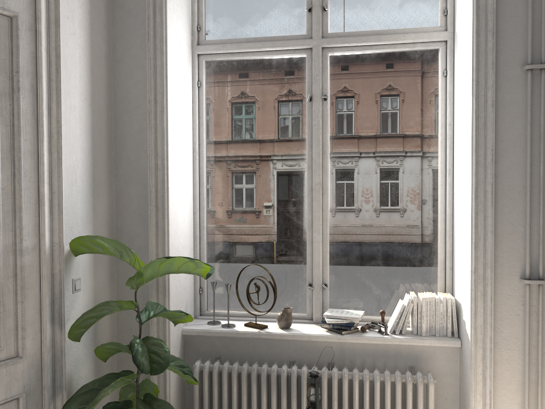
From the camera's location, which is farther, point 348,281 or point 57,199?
point 348,281

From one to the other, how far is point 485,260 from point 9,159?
2.50m

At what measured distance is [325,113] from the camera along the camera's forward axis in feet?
10.7

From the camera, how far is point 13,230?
2197 mm

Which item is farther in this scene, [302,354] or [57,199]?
[302,354]

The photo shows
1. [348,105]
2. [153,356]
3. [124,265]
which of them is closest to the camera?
[153,356]

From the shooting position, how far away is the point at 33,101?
2256 mm

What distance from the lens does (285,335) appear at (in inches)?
120

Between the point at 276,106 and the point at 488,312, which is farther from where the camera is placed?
the point at 276,106

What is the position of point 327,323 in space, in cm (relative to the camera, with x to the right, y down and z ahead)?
(36, 75, 308)

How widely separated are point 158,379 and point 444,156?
7.67 feet

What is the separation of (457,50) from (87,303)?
8.92 ft

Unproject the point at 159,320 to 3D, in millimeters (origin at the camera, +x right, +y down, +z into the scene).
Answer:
(-705, 700, 2957)

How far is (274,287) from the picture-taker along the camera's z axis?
3.10 meters

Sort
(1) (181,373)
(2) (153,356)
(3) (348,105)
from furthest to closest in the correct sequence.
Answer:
(3) (348,105) → (1) (181,373) → (2) (153,356)

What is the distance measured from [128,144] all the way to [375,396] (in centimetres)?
217

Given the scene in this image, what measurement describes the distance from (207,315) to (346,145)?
1568mm

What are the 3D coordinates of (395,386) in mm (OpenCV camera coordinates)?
(749, 1089, 2883)

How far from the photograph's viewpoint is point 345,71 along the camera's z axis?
3.24 meters

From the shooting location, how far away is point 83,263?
265 centimetres

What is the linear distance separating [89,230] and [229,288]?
98 cm

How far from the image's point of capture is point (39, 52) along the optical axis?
89.2 inches

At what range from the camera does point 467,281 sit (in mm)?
2737
